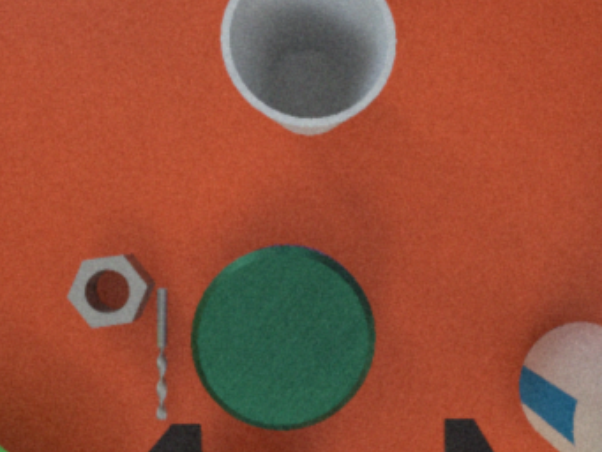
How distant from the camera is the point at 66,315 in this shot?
31.6cm

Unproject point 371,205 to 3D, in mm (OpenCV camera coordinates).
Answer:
(37, -11, 315)

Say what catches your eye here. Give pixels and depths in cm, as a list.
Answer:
- can [283,338]: 28.0 cm
- cup [308,41]: 30.0 cm
- nut [92,301]: 30.6 cm

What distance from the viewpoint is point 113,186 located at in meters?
0.32

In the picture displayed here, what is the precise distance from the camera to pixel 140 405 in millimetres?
316

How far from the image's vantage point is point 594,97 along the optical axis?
313 millimetres

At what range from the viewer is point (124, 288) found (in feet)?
1.04

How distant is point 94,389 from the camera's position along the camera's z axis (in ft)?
1.04

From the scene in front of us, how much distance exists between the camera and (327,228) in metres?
0.32

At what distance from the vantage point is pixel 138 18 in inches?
12.43

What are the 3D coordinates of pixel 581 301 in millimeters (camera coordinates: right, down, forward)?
(150, 40, 313)
